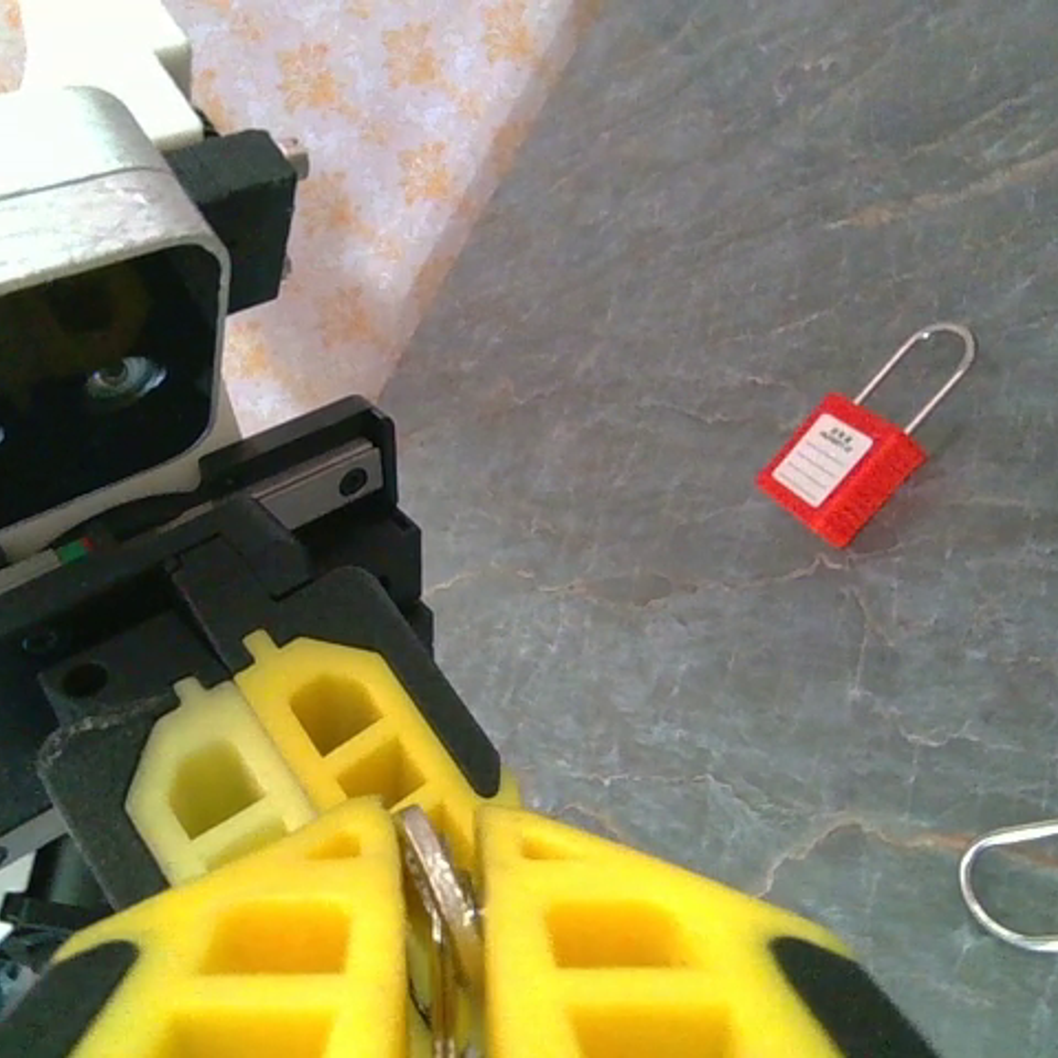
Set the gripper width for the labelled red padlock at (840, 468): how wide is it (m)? 0.032 meters
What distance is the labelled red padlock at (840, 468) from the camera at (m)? 0.305 meters
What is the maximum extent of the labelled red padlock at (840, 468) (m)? 0.093 meters
